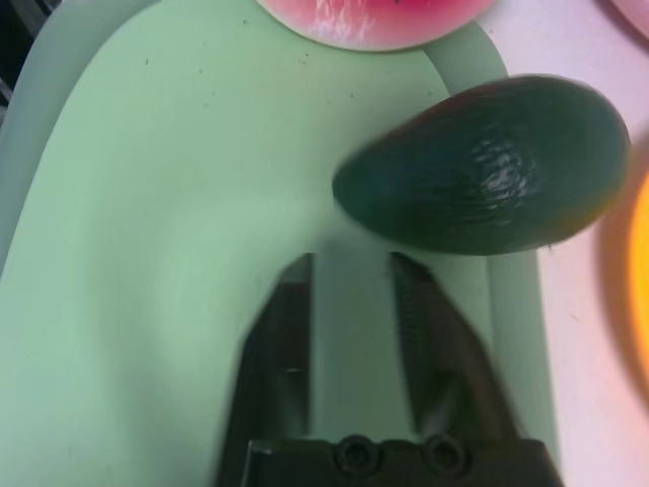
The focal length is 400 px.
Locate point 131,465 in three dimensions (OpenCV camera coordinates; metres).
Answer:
(-0.062, 0.074, 0.131)

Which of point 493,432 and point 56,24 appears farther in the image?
point 56,24

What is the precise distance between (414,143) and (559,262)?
0.275 feet

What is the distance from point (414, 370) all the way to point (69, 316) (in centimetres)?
12.1

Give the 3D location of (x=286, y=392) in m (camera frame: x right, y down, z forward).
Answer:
(-0.007, 0.031, 0.082)

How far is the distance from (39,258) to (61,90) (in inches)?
2.76

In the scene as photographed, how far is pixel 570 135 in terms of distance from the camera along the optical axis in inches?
4.32

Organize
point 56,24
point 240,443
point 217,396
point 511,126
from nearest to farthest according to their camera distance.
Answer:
point 240,443, point 511,126, point 217,396, point 56,24

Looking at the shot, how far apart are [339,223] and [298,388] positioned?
8.3 centimetres

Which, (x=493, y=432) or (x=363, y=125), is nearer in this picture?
(x=493, y=432)

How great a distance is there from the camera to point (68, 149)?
6.17 inches

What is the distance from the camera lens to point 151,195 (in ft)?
0.507

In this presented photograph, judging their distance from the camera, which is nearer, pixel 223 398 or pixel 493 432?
pixel 493 432

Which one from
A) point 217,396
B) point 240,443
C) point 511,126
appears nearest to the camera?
point 240,443

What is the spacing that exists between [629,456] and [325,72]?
0.617 feet

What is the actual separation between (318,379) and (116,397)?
0.070 m

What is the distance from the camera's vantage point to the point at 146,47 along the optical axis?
171 millimetres

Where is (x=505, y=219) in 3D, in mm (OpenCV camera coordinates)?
(54, -7, 115)

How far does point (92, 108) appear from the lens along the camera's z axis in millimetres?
162

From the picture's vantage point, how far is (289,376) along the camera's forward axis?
85mm

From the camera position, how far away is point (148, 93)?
0.165 m

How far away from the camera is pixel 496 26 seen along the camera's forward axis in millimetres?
186

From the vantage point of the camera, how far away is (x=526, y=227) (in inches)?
4.60
